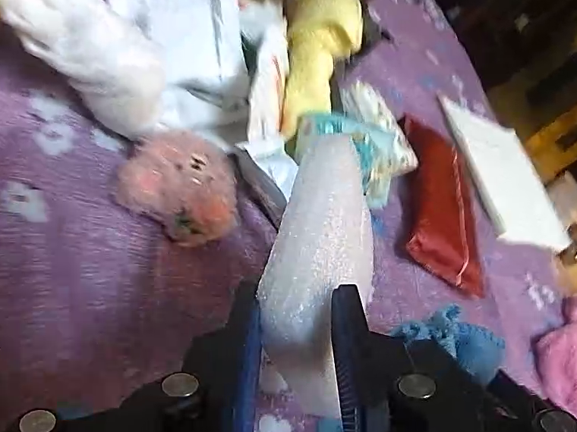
the pink plush near (179, 180) width, estimated (centimetres): 5
depth order the pink plush near (179, 180) vs the purple cloth near (23, 292) - farther: pink plush
camera-to-red bag near (441, 241) distance (centimetres): 31
